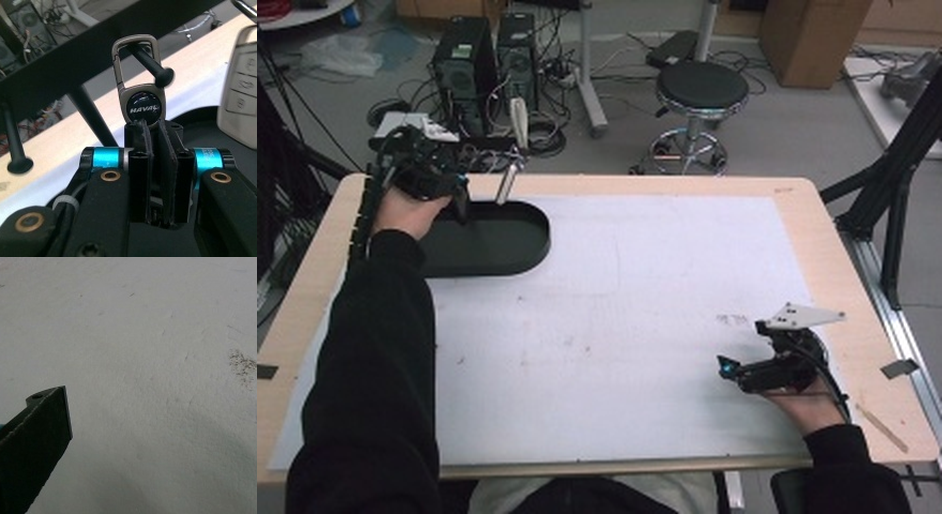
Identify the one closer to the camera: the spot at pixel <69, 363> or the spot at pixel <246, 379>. The spot at pixel <246, 379>.
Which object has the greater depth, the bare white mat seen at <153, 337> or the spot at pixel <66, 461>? The bare white mat seen at <153, 337>.
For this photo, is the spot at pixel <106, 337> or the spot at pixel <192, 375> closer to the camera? The spot at pixel <192, 375>.
